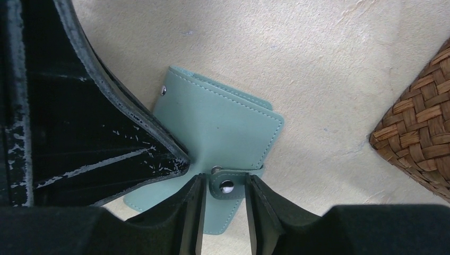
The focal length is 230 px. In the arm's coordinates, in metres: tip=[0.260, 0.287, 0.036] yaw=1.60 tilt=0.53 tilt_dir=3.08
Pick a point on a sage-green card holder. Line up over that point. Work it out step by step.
Sage-green card holder: at (223, 125)
Spot straight below the gripper: (225, 182)
Error right in the picture ~ -0.001 m
Error up in the picture ~ 0.038 m
Picture right, in the arm's axes = (cos(yaw), sin(yaw)) = (cos(1.60), sin(1.60)) = (-0.029, 1.000)
Picture up, in the arm's axes = (-sin(yaw), cos(yaw)) = (-1.000, -0.029)
Move = error right * picture right + error up * picture up = -0.001 * (-0.029, 1.000) + 0.038 * (-1.000, -0.029) = (-0.038, -0.002) m
New position = tip + move = (0.260, 0.287) + (-0.038, -0.002) = (0.222, 0.285) m
Length of the move = sqrt((-0.038)**2 + (-0.002)**2) = 0.038 m
Lined up before moving (within 0.02 m)? 0.038 >= 0.02, so no
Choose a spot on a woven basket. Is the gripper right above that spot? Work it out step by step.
Woven basket: at (414, 133)
Spot straight below the gripper: (225, 182)
Error right in the picture ~ 0.119 m
Error up in the picture ~ 0.033 m
Picture right, in the arm's axes = (cos(yaw), sin(yaw)) = (cos(1.60), sin(1.60)) = (-0.029, 1.000)
Picture up, in the arm's axes = (-sin(yaw), cos(yaw)) = (-1.000, -0.029)
Move = error right * picture right + error up * picture up = 0.119 * (-0.029, 1.000) + 0.033 * (-1.000, -0.029) = (-0.036, 0.118) m
New position = tip + move = (0.260, 0.287) + (-0.036, 0.118) = (0.224, 0.405) m
Length of the move = sqrt((-0.036)**2 + 0.118**2) = 0.123 m
Lined up (within 0.02 m)? 0.123 >= 0.02, so no
